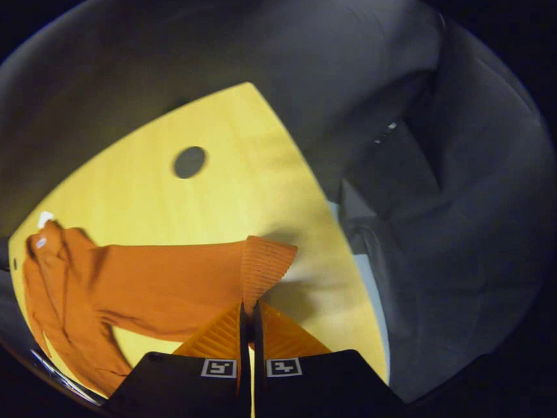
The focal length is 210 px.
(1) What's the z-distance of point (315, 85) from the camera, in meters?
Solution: About 0.307 meters
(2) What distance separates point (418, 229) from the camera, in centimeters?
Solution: About 51.8 centimeters
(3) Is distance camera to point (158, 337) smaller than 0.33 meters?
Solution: Yes
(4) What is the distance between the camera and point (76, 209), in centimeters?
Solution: About 25.7 centimeters
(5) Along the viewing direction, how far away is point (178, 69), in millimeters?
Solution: About 214 millimeters
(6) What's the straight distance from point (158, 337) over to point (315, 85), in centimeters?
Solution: About 49.8 centimeters
